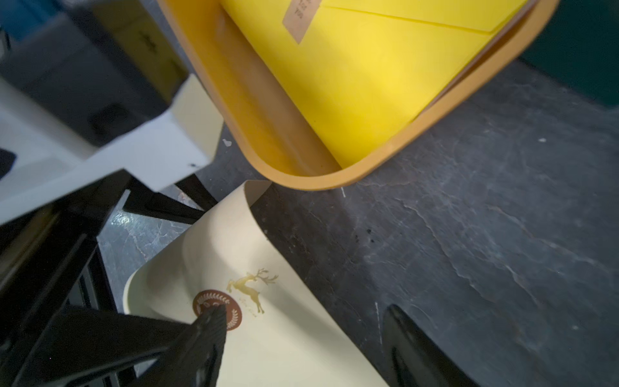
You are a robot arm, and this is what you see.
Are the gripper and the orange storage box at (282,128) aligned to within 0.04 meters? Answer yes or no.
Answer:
No
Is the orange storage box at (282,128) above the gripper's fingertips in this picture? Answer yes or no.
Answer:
Yes
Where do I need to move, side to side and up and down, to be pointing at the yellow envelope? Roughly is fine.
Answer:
Right by 0.04 meters / up by 0.10 meters
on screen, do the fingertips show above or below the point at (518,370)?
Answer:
Above
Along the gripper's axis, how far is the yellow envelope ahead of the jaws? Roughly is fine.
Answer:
Around 0.09 meters
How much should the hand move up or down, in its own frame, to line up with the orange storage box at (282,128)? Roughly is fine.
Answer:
Up by 0.05 meters
